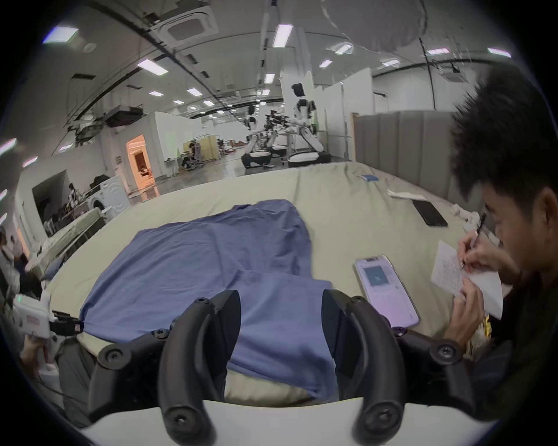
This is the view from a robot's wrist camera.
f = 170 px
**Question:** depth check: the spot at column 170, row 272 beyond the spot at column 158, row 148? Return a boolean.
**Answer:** false

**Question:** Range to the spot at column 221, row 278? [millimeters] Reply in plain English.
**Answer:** Seen from the camera, the spot at column 221, row 278 lies at a depth of 291 millimetres.

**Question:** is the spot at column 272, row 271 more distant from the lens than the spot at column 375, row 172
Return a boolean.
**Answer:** false

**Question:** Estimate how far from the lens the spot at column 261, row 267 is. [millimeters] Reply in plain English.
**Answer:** Seen from the camera, the spot at column 261, row 267 lies at a depth of 302 millimetres.

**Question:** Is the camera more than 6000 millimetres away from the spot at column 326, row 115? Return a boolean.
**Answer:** false

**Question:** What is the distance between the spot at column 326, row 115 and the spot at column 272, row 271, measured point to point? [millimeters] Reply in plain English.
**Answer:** A string stretched from the spot at column 326, row 115 to the spot at column 272, row 271 would measure 4447 millimetres.

